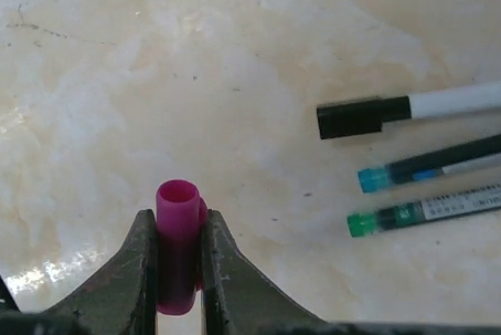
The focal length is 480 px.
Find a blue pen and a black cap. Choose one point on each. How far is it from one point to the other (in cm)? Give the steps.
Blue pen: pixel (494, 150), depth: about 16.9 cm
Black cap: pixel (354, 117), depth: about 17.9 cm
Offset across the image: about 4.8 cm
Depth offset = 17.9 - 16.9 = 1.0 cm
Total distance = sqrt(offset across the image^2 + depth offset^2) = sqrt(4.8^2 + 1.0^2) = 4.9 cm
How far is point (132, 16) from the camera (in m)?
0.205
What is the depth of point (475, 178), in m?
0.180
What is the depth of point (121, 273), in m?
0.093
